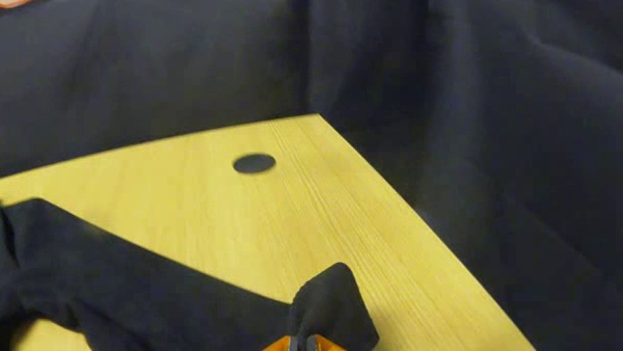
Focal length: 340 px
Point 177,82 or the yellow wooden table near 218,204, farther from camera?
(a) point 177,82
(b) the yellow wooden table near 218,204
a
If you measured from the camera, would point 431,92 or point 513,247 be closer?
(a) point 513,247
(b) point 431,92
a
I'd like to know how much farther point 315,28 is than point 456,270 from where the camera is.
(a) 63.7 cm
(b) 30.8 cm
b
Could you tell me how far apart the yellow wooden table near 218,204 and point 456,270 really are?
(a) 5.5 cm
(b) 11.3 cm
(c) 2.7 cm
(d) 23.2 cm
d
How far would I have to move to get from point 513,247 to point 359,53 in a straight line?
(a) 82.9 cm
(b) 55.3 cm
(c) 36.9 cm
(d) 124.3 cm
b
distance point 177,82 and point 431,92
(a) 26.4 cm
(b) 55.1 cm
b
